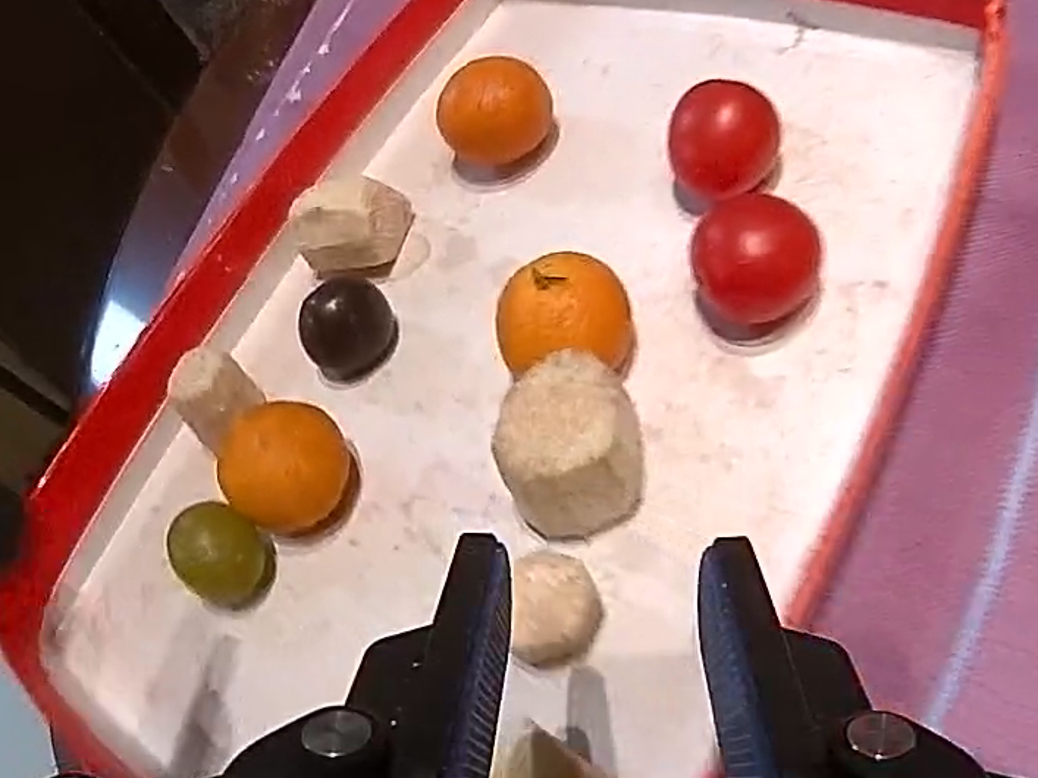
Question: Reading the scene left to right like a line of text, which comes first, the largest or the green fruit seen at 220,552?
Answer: The green fruit

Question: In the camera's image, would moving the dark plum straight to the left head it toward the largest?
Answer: No

